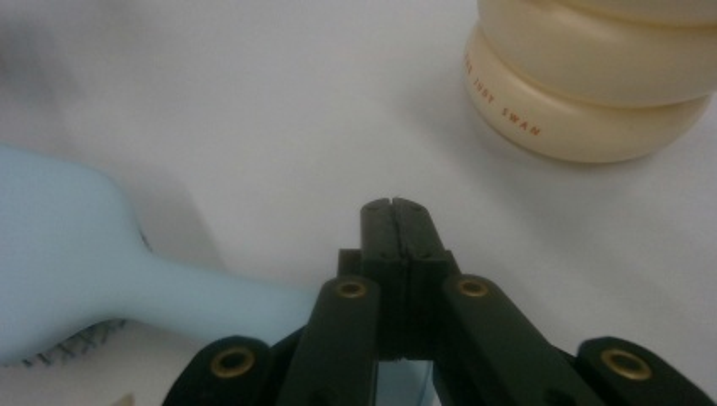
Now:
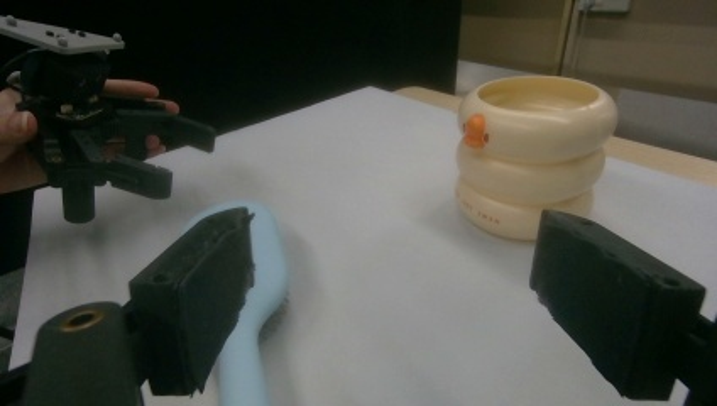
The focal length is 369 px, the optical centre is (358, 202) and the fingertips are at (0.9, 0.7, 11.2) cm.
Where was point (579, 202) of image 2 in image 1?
[691, 107]
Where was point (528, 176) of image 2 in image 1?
[617, 48]
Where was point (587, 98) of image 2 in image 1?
out of view
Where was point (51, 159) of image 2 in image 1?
out of view
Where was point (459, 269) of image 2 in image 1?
[460, 211]
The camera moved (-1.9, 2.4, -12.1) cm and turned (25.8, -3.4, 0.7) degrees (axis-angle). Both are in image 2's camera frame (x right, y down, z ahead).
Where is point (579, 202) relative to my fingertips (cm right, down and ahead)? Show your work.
In image 1: (691, 107)
Lens distortion: small
With the camera's turn undone = (691, 107) rotated by (-25.8, 3.4, -0.7) degrees = (727, 271)
Shift in x = 727 - 579 = 148 px
Pixels from centre = 727 - 358 = 369 px
Depth = (focal length × move right - pixels from centre × move ahead) / shift = (369 × (-1.9) - 369 × (-12.1)) / 148 = (-701.1 - (-4464.9)) / 148 = 3763.8 / 148 = 25.4 cm
Right of the camera ≈ 15.4 cm
Down from the camera ≈ 0.0 cm
From the fingertips = (right, down, depth) - fingertips = (15.4, 0.0, 25.4) - (0.9, 0.7, 11.2) = (14.5, -0.7, 14.2) cm
Would the fingertips close on that exact spot? no
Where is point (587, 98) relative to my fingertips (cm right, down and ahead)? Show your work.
In image 1: out of view, so can't triangulate
Depth by eye ≈ 25.8 cm
Right of the camera ≈ 16.2 cm
Down from the camera ≈ -7.3 cm
From the fingertips = (right, down, depth) - fingertips = (16.2, -7.3, 25.8) - (0.9, 0.7, 11.2) = (15.3, -8.0, 14.6) cm
Would the fingertips close on that exact spot? no
